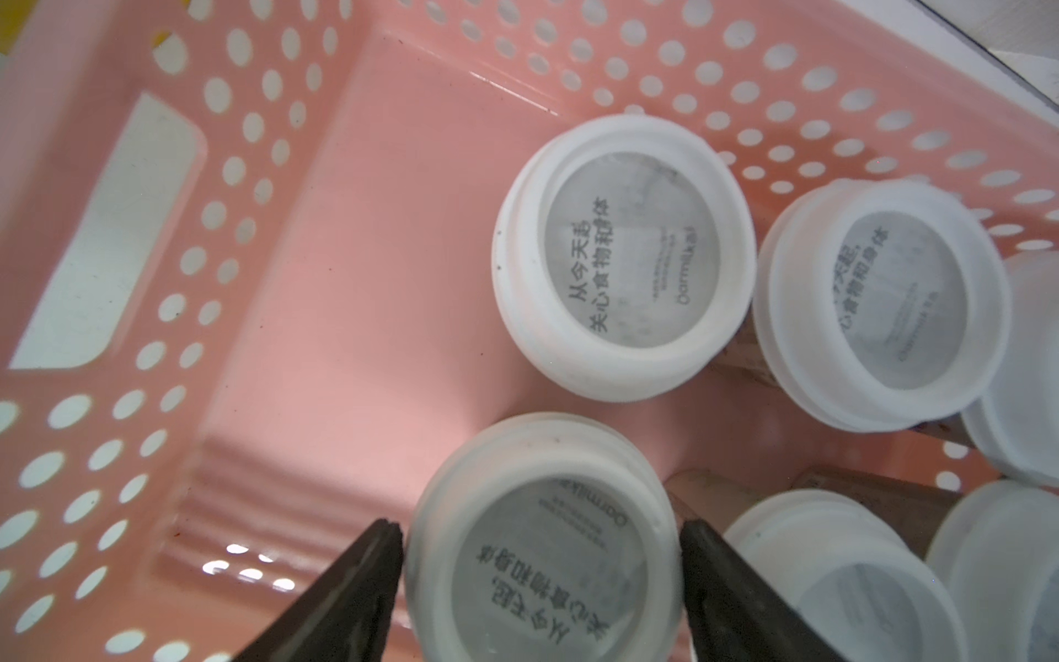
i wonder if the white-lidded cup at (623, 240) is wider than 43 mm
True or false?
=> true
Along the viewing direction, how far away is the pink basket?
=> From where the picture was taken, the pink basket is about 144 mm away.
